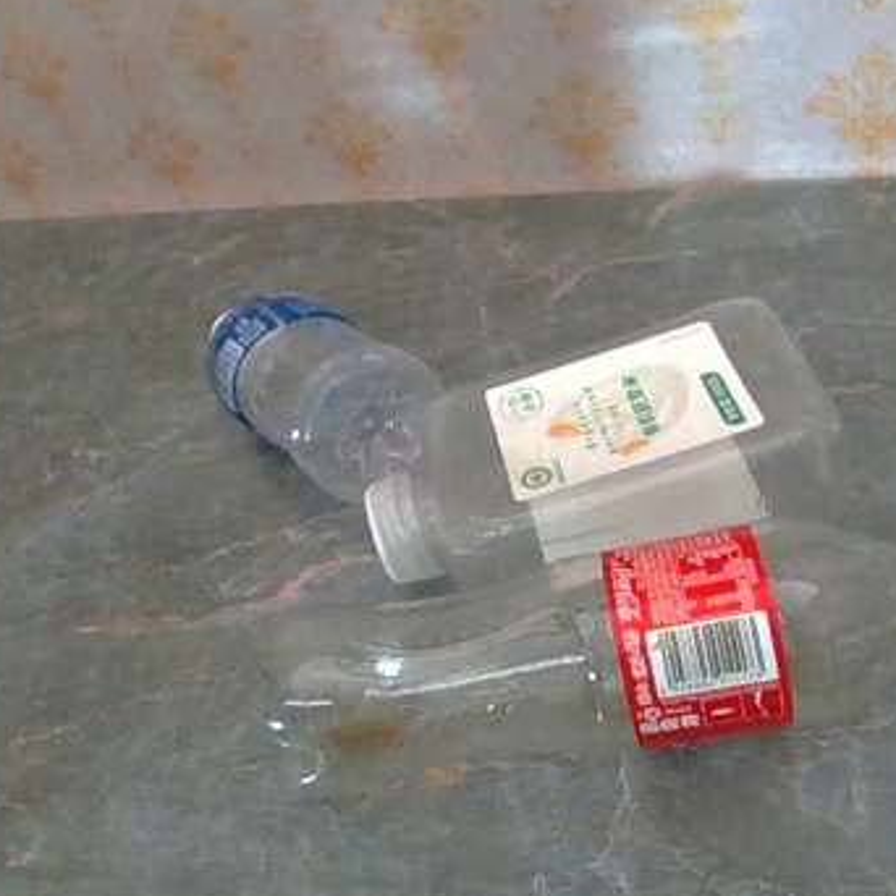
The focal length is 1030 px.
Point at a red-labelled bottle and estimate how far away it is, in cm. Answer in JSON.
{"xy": [687, 645], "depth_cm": 28.6}
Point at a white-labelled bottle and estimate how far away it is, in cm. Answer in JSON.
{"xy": [624, 433], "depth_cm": 35.5}
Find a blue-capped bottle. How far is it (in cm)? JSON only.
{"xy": [302, 381], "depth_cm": 39.7}
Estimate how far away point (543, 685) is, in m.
0.297
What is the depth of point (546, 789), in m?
0.330
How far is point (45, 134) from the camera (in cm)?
69.1
